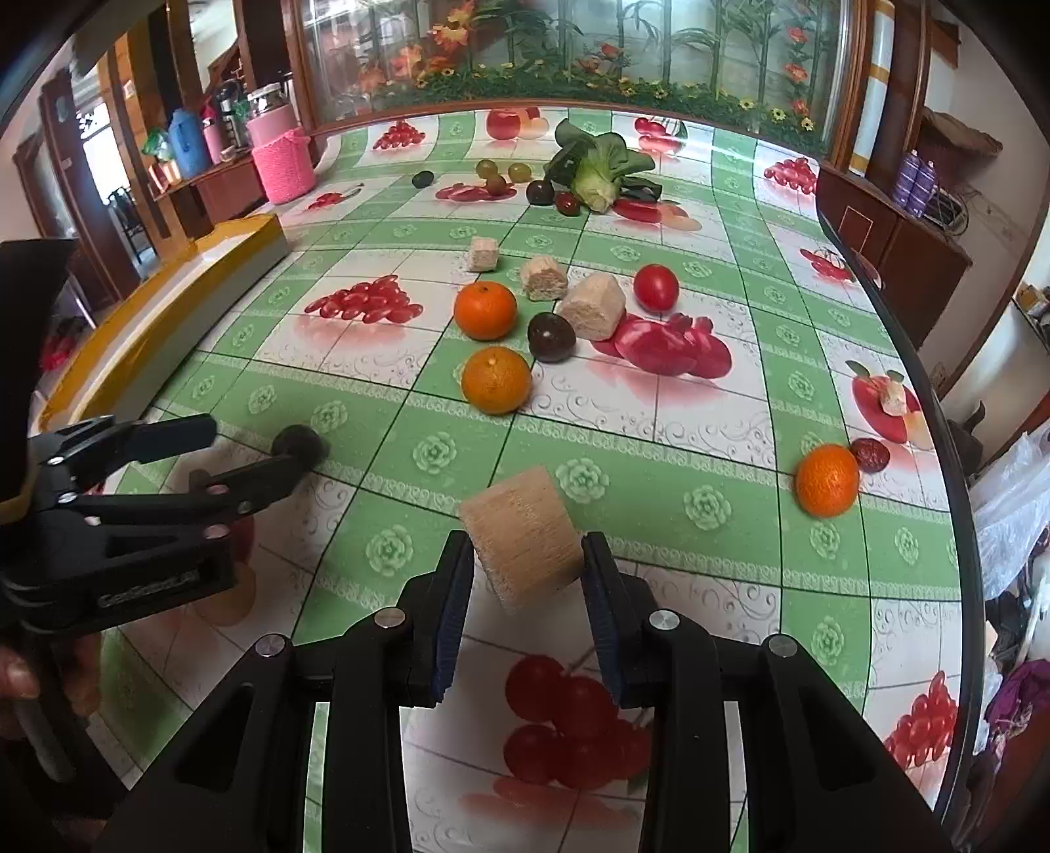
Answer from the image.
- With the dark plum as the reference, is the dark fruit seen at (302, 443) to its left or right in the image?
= left
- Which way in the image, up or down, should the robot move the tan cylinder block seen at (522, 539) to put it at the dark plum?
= up
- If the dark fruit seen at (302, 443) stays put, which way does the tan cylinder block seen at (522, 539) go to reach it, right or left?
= left
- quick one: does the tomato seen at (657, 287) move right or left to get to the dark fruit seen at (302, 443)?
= left
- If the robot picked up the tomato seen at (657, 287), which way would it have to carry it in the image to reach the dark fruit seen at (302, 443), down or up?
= down
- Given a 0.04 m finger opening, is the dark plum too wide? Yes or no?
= no
